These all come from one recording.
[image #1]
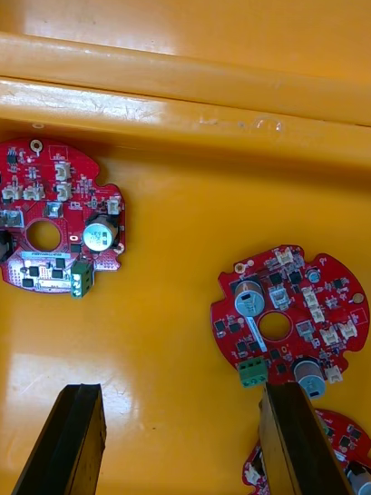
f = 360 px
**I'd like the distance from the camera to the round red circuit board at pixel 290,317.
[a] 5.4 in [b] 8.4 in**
b

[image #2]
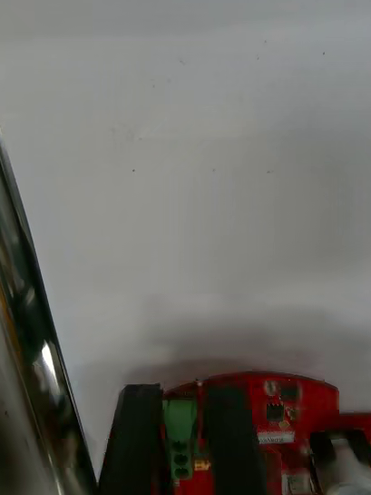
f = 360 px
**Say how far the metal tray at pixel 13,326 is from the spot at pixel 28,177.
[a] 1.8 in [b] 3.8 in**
a

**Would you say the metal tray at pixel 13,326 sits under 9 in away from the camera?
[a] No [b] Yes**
b

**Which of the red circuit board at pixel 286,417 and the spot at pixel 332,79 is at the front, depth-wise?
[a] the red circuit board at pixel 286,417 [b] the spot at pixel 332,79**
b

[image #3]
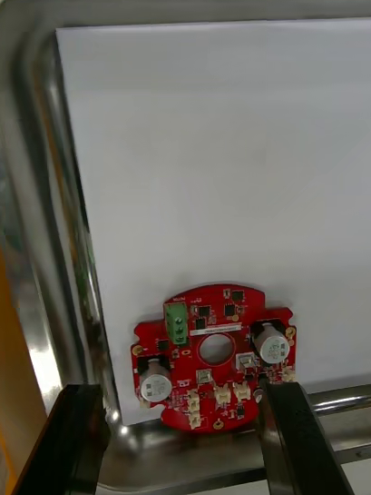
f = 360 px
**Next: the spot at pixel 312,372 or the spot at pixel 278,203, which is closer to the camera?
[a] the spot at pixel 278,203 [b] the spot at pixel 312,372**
a

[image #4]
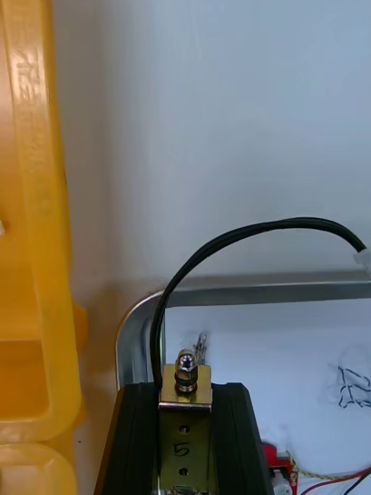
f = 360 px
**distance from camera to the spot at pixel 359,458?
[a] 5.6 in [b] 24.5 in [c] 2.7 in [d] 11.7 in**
d

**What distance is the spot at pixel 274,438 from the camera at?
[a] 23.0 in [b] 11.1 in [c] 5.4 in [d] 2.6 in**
b

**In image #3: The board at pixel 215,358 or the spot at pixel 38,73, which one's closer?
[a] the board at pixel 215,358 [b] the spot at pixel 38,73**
b

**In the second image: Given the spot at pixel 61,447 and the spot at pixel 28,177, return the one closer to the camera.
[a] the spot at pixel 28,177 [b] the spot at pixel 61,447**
a

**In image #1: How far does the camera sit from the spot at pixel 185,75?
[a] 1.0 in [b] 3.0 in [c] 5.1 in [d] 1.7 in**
c

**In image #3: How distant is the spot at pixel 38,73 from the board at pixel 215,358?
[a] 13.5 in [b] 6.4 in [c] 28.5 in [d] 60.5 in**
b

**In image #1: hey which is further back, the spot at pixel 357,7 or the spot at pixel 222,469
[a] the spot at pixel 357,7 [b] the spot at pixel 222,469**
b

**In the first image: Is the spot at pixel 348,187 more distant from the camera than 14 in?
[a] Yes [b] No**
b

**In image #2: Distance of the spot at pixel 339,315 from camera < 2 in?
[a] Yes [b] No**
b

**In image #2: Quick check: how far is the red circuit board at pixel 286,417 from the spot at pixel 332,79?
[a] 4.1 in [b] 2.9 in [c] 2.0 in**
a

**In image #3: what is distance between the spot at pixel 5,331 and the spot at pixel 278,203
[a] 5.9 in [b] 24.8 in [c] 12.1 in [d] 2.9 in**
a

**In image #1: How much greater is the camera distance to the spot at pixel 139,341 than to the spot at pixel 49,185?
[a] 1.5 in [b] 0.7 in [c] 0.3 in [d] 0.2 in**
a

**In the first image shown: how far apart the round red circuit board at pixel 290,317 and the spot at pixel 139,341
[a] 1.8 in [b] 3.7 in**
b

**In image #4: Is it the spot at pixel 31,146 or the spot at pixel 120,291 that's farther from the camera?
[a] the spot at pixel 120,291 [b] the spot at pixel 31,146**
a

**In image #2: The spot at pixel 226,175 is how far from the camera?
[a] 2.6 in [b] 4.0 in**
b

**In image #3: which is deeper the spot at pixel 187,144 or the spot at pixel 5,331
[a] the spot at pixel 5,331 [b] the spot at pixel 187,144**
a

